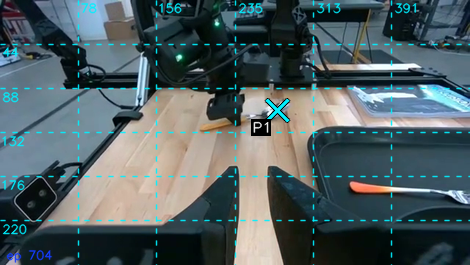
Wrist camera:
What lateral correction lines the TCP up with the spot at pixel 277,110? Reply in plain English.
The side-to-side move that centers the gripper on the spot at pixel 277,110 is 8.0 centimetres right.

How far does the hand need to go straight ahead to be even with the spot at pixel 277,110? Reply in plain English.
Counting only the direction the gripper points, the spot at pixel 277,110 is ahead of the jaw tips by 39.0 centimetres.

